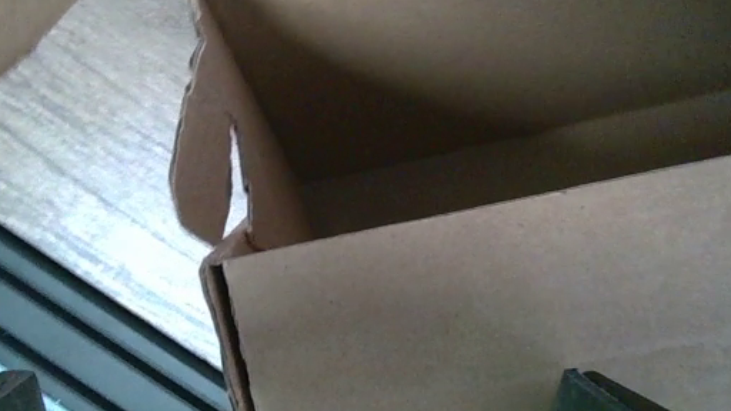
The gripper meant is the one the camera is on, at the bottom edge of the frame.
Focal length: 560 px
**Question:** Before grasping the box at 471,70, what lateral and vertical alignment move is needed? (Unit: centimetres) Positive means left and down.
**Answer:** -6.1, -3.2

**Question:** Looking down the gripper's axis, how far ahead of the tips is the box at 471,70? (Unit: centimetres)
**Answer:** 12.7

